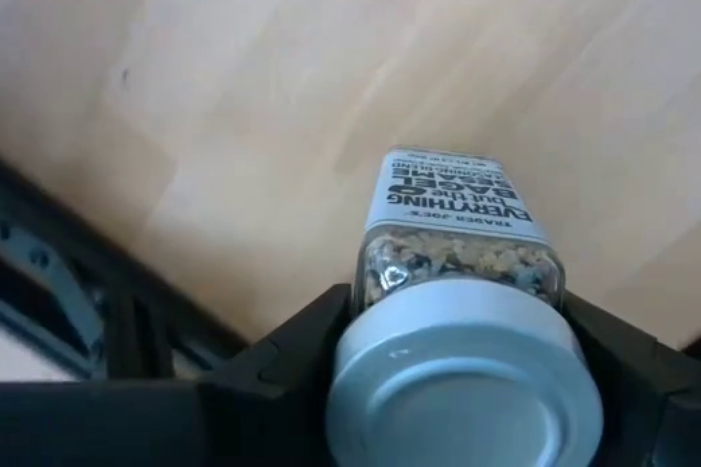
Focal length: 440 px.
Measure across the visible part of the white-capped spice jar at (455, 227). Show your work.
Actual span ≈ 3.9 cm
Endpoints: (365, 230), (539, 225)
Span in pixels = sqrt((539 - 365)^2 + (230 - 225)^2) = 174 px
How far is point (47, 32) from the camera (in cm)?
18.7
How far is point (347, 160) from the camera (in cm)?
19.1
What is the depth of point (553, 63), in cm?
16.6
